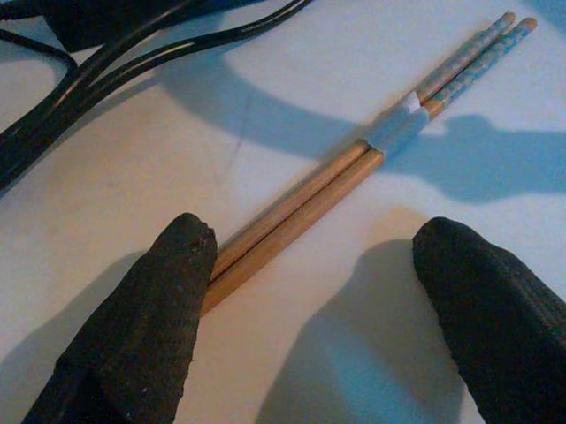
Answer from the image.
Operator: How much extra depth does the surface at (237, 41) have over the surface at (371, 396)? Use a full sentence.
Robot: The difference in camera distance, the surface at (237, 41) minus the surface at (371, 396), is 0.084 meters.
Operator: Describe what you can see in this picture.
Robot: A pair of wooden chopsticks held together by a paper band lies diagonally on a pale surface. Two dark gripper fingers reach in from the bottom corners, and some cables run across the upper left. Shadows fall over parts of the surface.
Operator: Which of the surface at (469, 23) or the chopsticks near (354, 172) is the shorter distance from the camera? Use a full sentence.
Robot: The nearer to the camera, of the surface at (469, 23) and the chopsticks near (354, 172), is the chopsticks near (354, 172).
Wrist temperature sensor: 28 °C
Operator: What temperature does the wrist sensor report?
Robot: The wrist sensor reports 28 °C.
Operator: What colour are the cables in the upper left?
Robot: The cables are black.
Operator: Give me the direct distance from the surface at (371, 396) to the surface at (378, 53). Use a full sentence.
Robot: In the real scene, the surface at (371, 396) and the surface at (378, 53) are separated by 0.136 meters, point to point.
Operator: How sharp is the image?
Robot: Somewhat soft and grainy.
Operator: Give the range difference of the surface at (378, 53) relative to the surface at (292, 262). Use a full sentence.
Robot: The range offset of the surface at (378, 53) beyond the surface at (292, 262) is 0.050 meters.
